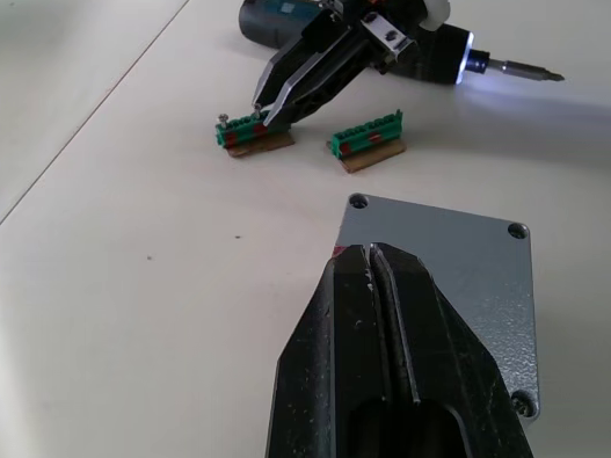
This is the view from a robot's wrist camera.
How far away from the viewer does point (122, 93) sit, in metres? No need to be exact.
about 0.33 metres

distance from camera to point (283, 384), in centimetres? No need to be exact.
about 6 centimetres

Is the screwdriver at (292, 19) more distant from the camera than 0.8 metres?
no

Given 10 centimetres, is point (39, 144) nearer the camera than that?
no

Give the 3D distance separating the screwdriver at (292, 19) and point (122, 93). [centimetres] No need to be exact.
about 13 centimetres

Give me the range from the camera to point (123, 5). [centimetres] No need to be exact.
about 41 centimetres

